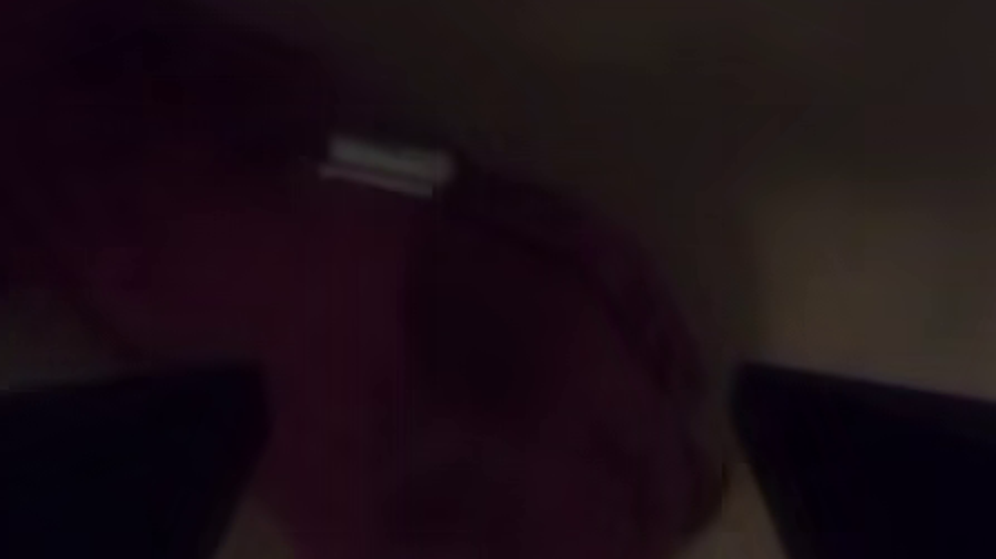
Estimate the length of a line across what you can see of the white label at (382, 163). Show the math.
Real size ≈ 3.7 cm
Edge pixels: (327, 152), (453, 179)
Size in pixels = √((453 − 327)² + (179 − 152)²) = 129 px
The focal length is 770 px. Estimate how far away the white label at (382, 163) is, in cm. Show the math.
Depth = focal length × real size ÷ size in pixels = 770 × 3.7 ÷ 129 = 22.1 cm
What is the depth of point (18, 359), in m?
0.178
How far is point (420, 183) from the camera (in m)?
0.217
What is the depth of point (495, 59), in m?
0.243
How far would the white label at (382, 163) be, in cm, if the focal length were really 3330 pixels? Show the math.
Depth = focal length × real size ÷ size in pixels = 3330 × 3.7 ÷ 129 = 95.5 cm
